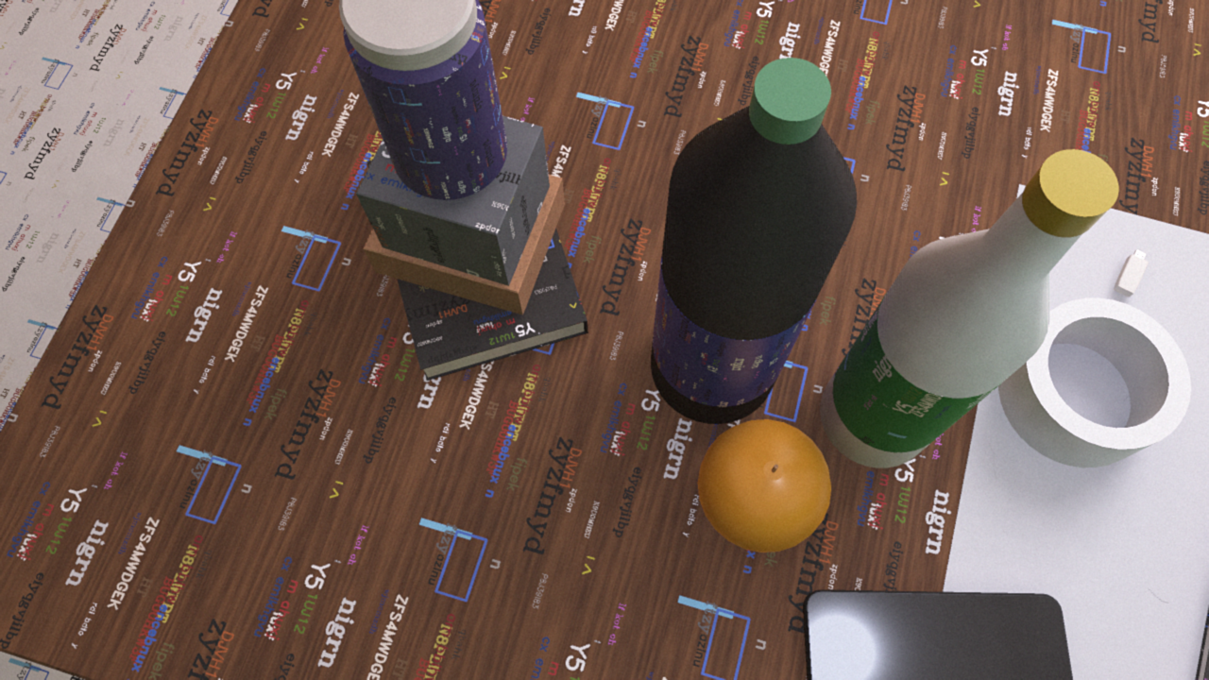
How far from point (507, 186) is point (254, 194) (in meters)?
0.26

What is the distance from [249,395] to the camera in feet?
2.13

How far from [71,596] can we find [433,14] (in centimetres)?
44.2

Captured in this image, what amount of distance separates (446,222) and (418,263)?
7.5 centimetres

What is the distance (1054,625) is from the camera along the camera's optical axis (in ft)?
1.91

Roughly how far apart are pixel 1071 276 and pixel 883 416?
0.785ft

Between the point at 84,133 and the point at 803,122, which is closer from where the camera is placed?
the point at 803,122

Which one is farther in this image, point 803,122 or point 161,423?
point 161,423

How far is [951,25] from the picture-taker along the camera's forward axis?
0.76 metres

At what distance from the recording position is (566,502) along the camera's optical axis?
621 mm

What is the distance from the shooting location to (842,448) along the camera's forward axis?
625mm

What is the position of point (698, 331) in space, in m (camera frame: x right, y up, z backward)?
(0.050, 0.005, -0.504)

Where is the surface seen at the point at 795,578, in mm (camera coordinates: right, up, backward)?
(123, -153, -602)

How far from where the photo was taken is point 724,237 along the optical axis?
1.368 ft

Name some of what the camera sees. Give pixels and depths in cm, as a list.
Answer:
- plug [1131,274]: 66.9 cm

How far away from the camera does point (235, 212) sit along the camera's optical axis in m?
0.70

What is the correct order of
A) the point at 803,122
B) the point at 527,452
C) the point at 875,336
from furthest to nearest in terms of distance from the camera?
the point at 527,452 → the point at 875,336 → the point at 803,122

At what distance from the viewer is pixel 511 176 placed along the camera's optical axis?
0.56 m
